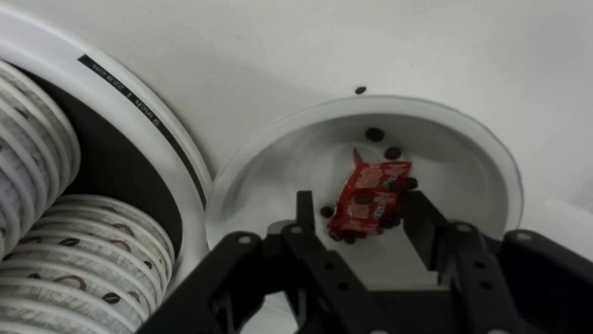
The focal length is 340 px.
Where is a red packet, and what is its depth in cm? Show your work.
Location: (367, 200)
Opposite edges: (343, 188), (395, 207)
Apparent size = sqrt((395 - 343)^2 + (207 - 188)^2) = 55 px
Physical size: about 3.5 cm
Depth = focal length * physical size / apparent size = 340 * 3.5 / 55 = 21.6 cm
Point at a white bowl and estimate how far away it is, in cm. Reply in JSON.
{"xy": [295, 158], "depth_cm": 20.4}
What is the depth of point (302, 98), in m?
0.18
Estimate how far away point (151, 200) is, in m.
0.20
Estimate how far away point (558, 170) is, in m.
0.21
